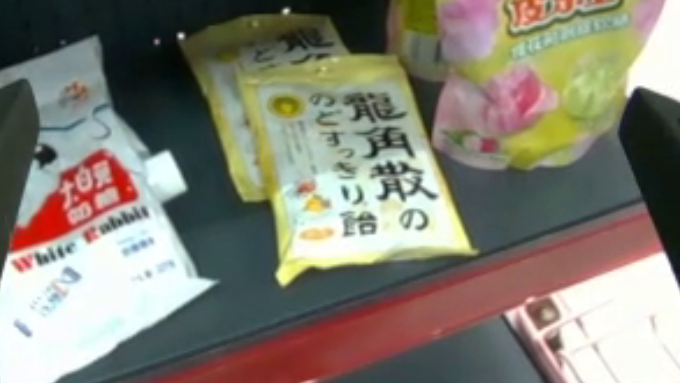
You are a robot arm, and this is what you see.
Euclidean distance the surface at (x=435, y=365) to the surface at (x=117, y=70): 20.0 inches
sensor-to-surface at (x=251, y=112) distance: 21.8 inches
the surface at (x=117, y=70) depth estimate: 23.8 inches
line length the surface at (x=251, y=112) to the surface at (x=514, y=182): 7.8 inches
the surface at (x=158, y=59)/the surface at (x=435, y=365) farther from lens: the surface at (x=435, y=365)
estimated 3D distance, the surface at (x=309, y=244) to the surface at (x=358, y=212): 1.6 inches
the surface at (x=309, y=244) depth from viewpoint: 19.3 inches
